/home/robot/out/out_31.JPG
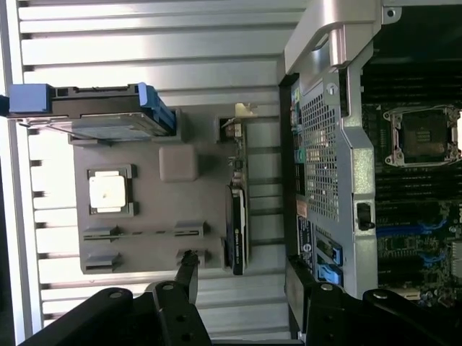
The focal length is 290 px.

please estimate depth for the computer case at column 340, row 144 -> The depth is 0.218 m.
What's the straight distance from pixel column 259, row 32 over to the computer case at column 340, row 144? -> Just about 0.222 m.
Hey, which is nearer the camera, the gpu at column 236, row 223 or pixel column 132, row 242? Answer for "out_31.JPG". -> Looks like the gpu at column 236, row 223.
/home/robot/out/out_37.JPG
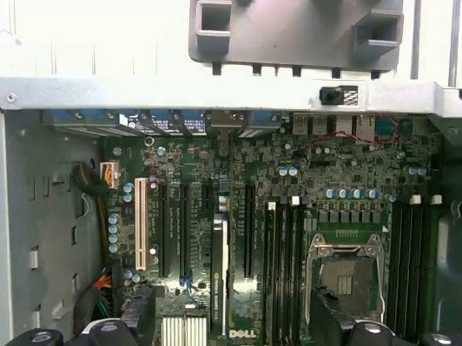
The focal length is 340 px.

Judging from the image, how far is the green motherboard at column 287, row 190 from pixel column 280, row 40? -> roughly 0.147 m
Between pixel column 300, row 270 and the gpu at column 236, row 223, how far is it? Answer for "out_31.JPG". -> My estimate is 0.161 m.
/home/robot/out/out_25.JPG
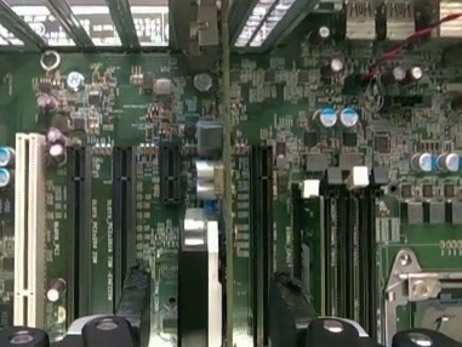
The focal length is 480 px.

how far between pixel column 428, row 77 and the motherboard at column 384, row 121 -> Estimated: 0.030 m.
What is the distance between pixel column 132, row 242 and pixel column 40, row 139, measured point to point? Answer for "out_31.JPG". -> I get 0.178 m.
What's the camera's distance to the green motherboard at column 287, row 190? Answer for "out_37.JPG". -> The depth is 0.326 m.
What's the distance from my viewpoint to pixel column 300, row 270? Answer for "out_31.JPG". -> About 0.129 m from the camera.
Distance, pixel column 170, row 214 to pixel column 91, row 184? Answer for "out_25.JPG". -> Somewhere around 0.038 m.
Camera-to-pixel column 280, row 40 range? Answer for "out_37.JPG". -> I'd estimate 0.341 m.
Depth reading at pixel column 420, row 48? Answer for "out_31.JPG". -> Approximately 0.306 m.
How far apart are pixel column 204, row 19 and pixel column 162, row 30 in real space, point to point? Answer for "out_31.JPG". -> About 0.055 m, straight-line.
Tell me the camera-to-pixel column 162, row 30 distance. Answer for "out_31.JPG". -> 0.361 m from the camera.
